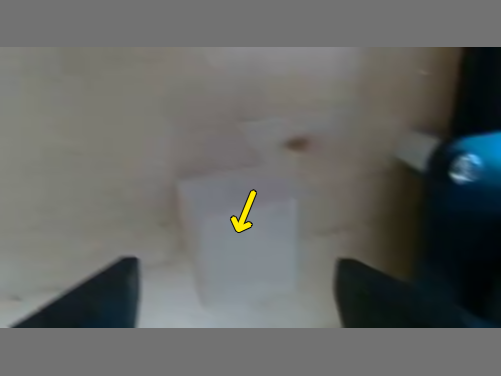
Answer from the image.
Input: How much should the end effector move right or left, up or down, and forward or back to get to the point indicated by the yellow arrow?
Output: Roughly 0 mm to the left, 6 mm up and 14 mm forward.
